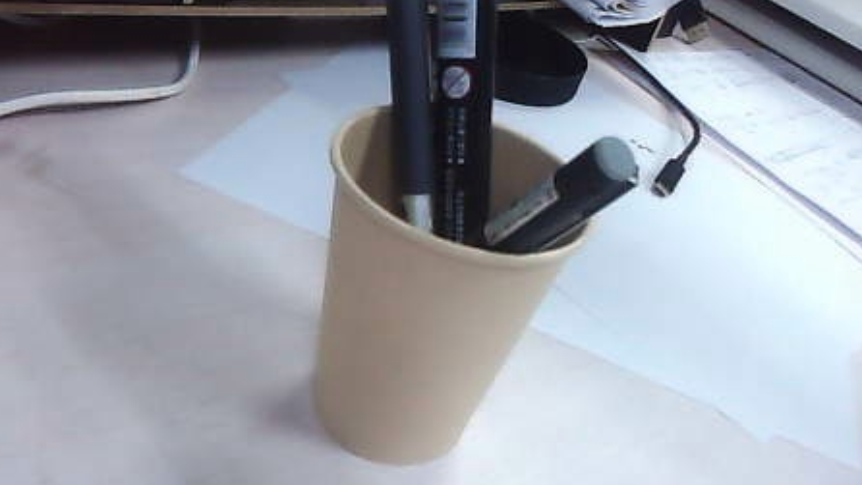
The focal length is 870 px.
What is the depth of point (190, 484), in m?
0.25
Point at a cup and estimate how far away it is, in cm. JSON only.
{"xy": [426, 312], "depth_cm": 22.0}
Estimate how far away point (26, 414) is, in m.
0.25
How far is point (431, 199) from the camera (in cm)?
23.3
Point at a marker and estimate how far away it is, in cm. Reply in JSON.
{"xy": [602, 172], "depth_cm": 19.9}
